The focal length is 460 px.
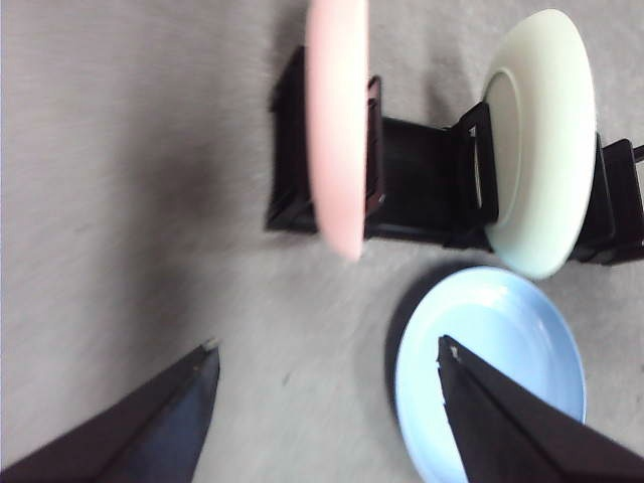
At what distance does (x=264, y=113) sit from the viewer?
39.3 centimetres

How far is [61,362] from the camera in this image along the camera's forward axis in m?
0.29

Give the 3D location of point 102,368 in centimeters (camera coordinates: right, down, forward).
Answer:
(-15.0, 8.4, 30.3)

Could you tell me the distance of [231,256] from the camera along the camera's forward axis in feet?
1.16

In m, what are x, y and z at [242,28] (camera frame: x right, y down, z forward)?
(-0.077, -0.189, 0.406)

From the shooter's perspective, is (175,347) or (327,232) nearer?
(327,232)

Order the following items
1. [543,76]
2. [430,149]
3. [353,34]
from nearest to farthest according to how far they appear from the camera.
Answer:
1. [353,34]
2. [543,76]
3. [430,149]

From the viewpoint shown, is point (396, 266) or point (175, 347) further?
point (396, 266)

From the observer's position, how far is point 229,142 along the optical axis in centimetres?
37.6

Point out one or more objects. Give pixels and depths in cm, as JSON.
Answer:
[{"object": "rack", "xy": [423, 181], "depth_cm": 43.2}, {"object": "blue plate", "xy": [493, 347], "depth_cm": 42.2}]

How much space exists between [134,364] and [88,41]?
0.25 m

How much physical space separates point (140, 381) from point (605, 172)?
17.14 inches

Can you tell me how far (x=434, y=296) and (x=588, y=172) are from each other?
15.6 cm

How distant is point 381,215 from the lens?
1.321 feet

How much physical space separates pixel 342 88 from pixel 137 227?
0.642 ft

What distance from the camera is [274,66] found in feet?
1.34

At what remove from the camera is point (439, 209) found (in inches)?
16.95

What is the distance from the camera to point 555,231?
11.72 inches
